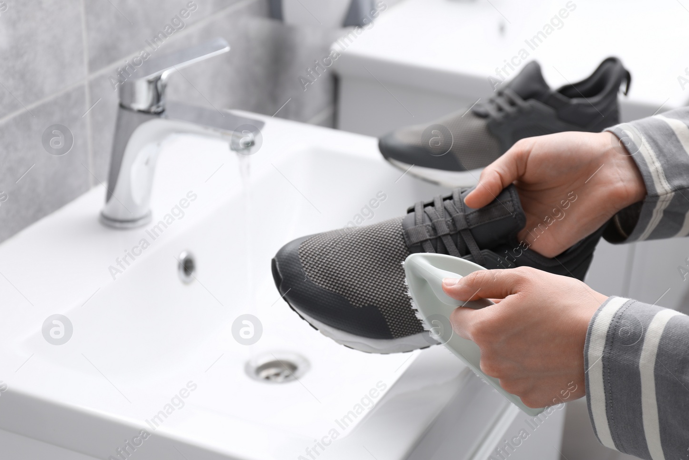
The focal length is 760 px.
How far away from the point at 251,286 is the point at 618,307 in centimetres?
37

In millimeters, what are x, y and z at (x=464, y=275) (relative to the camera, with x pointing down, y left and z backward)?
(32, -86, -542)

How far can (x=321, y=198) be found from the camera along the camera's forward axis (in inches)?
36.2

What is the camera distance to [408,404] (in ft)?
1.79

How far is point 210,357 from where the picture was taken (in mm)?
727

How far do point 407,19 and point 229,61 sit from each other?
414mm

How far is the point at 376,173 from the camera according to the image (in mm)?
900

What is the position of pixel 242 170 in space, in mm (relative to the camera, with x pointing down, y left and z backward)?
(-56, 96, -715)

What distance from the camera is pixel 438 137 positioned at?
2.81ft

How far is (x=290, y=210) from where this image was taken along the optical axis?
0.90 m

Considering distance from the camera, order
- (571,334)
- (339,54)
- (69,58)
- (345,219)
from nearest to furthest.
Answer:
1. (571,334)
2. (69,58)
3. (345,219)
4. (339,54)

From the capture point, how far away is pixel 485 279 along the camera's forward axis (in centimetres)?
51

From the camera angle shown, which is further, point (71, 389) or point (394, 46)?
point (394, 46)

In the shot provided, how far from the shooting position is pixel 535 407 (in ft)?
1.71

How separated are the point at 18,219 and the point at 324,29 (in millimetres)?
600

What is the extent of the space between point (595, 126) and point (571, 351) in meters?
0.43

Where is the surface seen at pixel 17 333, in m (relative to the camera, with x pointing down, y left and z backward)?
(0.08, 0.25, -0.59)

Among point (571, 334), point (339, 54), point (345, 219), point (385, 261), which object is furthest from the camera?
point (339, 54)

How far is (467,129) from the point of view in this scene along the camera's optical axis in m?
0.86

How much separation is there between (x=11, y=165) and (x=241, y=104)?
403 millimetres

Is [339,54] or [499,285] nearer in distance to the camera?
[499,285]

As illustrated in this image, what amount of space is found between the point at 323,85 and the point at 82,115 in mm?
481

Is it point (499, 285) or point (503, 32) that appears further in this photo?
point (503, 32)
